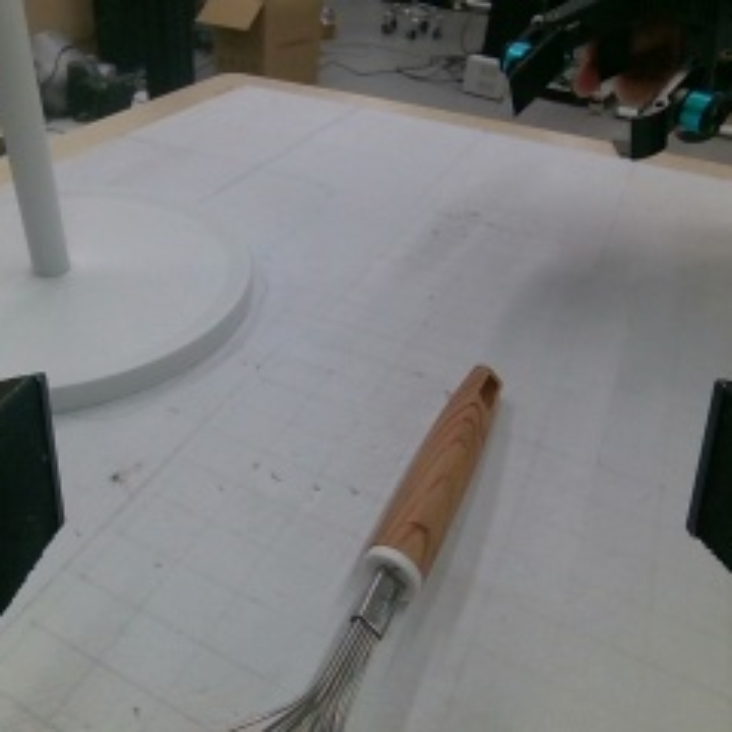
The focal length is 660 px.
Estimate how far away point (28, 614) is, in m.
0.200
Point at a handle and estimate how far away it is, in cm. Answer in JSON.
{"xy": [404, 547], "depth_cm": 20.0}
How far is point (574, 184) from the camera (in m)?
0.507
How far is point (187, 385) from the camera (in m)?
0.291
